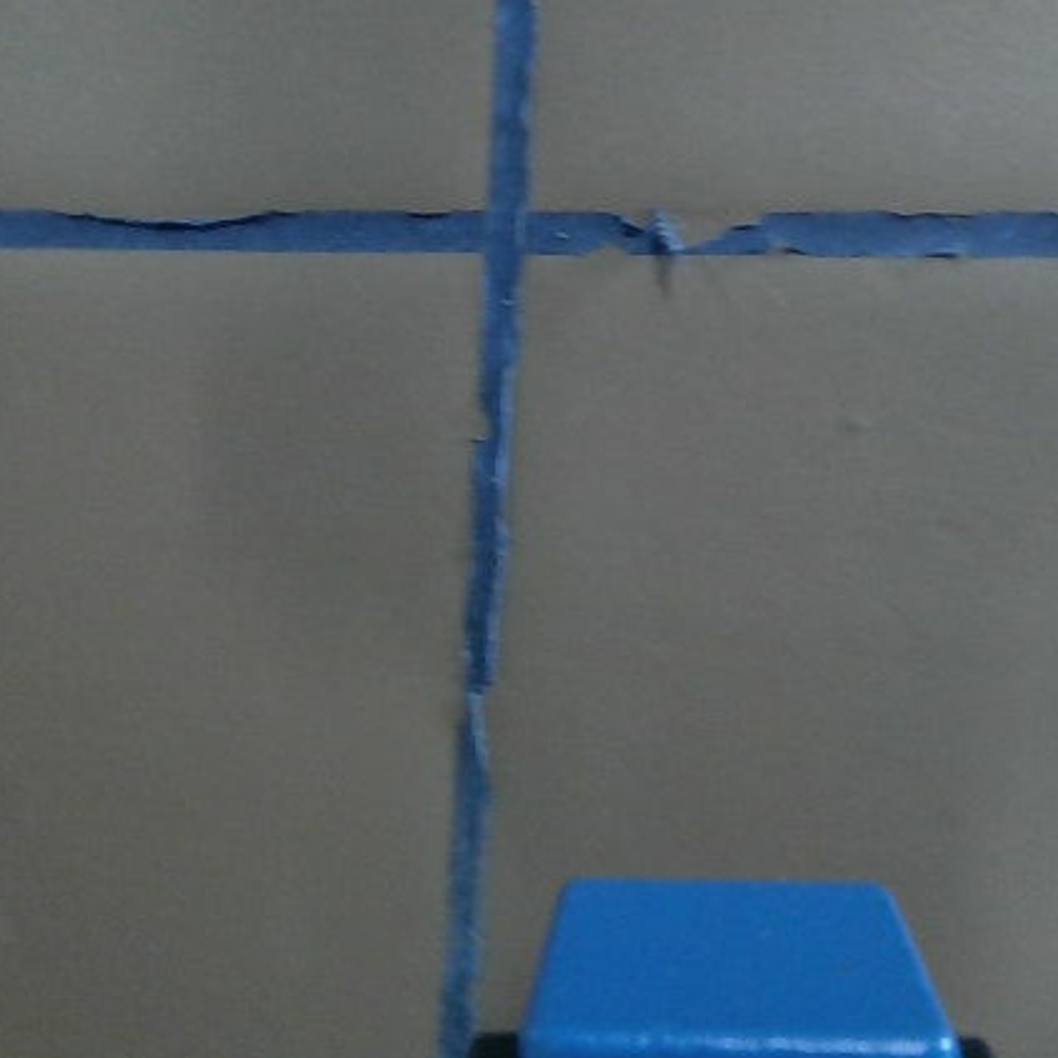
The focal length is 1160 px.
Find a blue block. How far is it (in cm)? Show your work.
Position in the image: (671, 976)
Opposite edges: (539, 977), (926, 977)
Size in the image = 926 - 539 = 387 px
True size ≈ 4.6 cm
Depth = focal length · true size / size in the image = 1160 · 4.6 / 387 = 13.8 cm
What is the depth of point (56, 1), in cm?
29.3
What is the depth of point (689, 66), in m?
0.261
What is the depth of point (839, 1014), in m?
0.130
